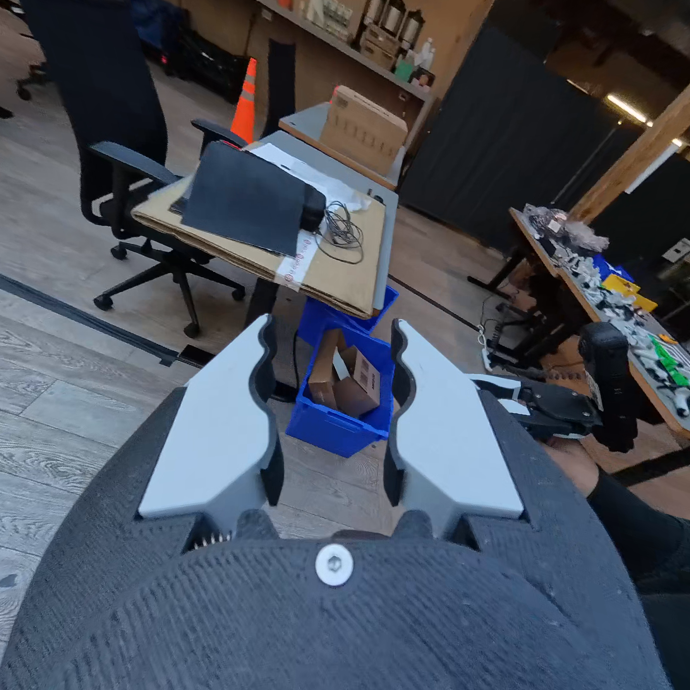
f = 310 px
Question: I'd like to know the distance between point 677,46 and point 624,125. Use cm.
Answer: approx 116.6 centimetres

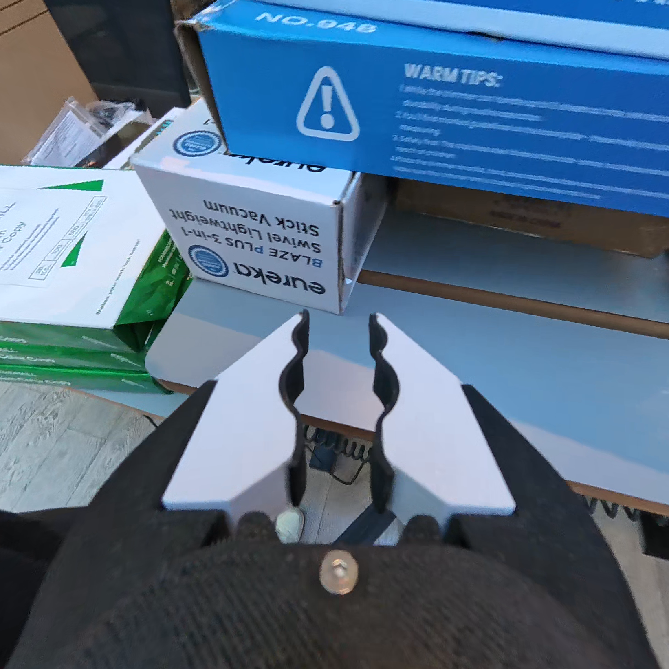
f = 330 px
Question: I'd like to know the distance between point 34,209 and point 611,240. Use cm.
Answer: approx 74.6 centimetres

